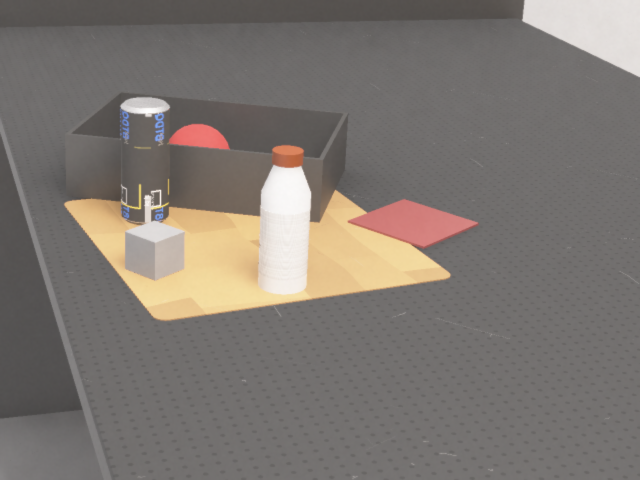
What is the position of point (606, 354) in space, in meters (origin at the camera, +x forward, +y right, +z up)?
(1.173, 0.264, -0.105)

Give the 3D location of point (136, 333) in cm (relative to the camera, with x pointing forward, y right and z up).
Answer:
(116.3, -16.7, -8.5)

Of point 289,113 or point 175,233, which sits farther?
point 289,113

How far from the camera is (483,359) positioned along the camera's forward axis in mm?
1150

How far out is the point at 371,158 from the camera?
5.525ft

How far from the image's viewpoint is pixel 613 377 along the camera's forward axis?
1.130 m

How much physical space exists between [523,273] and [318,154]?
0.384 meters

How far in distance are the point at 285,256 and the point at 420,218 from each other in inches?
10.82

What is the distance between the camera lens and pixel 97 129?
61.39 inches

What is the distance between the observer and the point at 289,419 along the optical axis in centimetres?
103.2

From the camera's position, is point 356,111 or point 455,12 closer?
point 356,111

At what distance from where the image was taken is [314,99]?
1943 millimetres

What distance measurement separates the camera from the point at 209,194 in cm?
145.8

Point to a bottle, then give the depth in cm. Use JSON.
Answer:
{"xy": [284, 224], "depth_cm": 123.1}

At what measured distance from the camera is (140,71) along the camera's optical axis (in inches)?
80.58

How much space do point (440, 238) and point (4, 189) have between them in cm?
122.9

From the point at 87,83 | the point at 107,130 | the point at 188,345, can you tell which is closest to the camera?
the point at 188,345

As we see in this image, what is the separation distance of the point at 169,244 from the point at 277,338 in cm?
17.6

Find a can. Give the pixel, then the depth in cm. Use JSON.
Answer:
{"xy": [145, 160], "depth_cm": 138.1}
